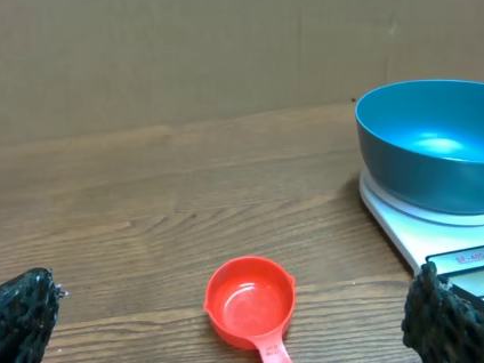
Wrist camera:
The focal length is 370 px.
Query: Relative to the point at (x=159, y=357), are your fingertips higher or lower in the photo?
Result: The fingertips are higher in the photo.
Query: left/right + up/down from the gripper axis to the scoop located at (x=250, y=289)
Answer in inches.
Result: The alignment correction needed for the scoop located at (x=250, y=289) in the gripper frame is 0.4 inches right and 5.8 inches down.
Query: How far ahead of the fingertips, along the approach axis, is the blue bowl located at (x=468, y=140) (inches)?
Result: 11.0 inches from the fingertips.
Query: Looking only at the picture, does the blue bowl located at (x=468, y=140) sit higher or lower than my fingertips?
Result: In the picture, the blue bowl located at (x=468, y=140) appears higher than the fingertips.
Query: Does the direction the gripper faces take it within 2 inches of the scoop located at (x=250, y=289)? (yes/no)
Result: no
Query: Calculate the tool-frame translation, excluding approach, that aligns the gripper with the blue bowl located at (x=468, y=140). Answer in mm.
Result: Aligning the claw with the blue bowl located at (x=468, y=140) in gripper coordinates takes 239 millimetres right and 80 millimetres down.
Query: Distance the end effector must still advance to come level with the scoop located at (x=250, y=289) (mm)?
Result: 145 millimetres more.
